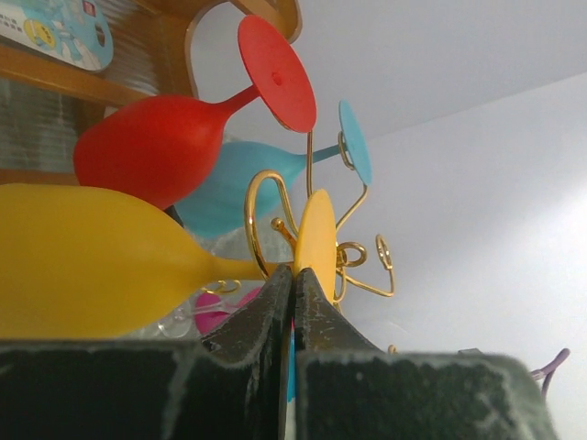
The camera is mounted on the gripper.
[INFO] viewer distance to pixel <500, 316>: 83 cm
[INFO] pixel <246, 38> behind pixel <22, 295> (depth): 5 cm
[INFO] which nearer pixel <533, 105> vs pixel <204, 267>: pixel <204, 267>
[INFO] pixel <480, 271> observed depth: 85 cm
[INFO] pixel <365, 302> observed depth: 96 cm
